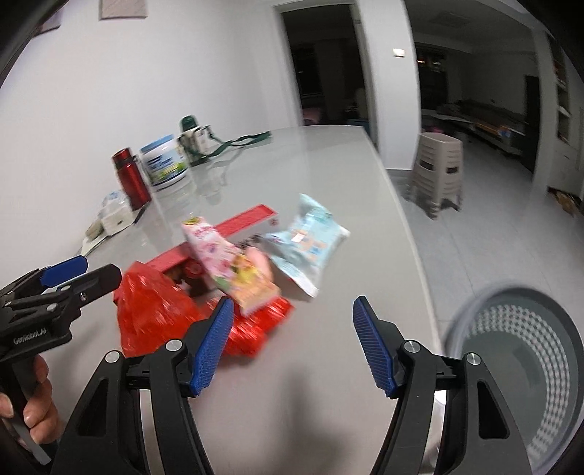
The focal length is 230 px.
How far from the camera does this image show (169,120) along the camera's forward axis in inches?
32.95

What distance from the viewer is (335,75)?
3909mm

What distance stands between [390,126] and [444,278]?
5.010 feet

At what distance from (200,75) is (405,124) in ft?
5.877

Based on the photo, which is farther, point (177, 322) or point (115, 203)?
point (115, 203)

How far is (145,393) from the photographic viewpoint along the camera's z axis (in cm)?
14.8

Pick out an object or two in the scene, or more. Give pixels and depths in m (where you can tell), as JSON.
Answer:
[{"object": "grey perforated bin", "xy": [518, 365]}, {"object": "pink snack packet", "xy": [234, 270], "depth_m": 0.181}, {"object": "light blue packet", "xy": [310, 245], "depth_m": 0.218}, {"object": "crumpled red plastic bag", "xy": [153, 311], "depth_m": 0.145}, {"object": "long red box", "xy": [248, 223], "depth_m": 0.236}]

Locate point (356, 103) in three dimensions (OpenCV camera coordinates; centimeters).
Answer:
(112.8, -259.3, 327.5)

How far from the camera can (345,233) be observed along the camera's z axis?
27.7 cm

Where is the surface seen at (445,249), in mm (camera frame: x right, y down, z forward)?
(966, -4, 1187)

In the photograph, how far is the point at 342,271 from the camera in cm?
23.4

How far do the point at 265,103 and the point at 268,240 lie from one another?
2.134 m

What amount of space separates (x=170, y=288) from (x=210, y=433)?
4.93 inches

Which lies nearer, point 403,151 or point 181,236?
point 181,236

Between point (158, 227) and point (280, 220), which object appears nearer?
point (280, 220)

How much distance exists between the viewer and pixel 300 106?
2022 millimetres

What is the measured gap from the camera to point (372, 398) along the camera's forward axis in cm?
13.1

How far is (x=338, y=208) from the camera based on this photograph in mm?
332
